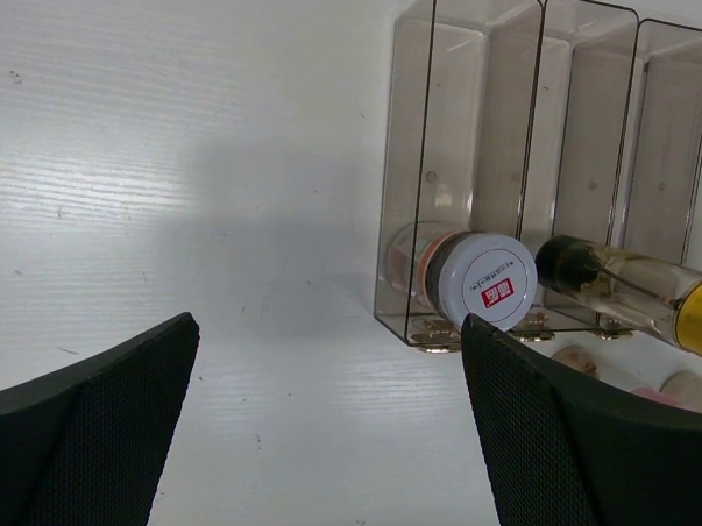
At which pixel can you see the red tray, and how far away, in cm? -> Not in this picture
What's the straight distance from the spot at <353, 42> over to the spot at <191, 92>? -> 11.6 centimetres
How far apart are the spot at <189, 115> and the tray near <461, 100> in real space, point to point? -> 19.9 centimetres
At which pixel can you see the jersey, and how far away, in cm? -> No jersey in this image
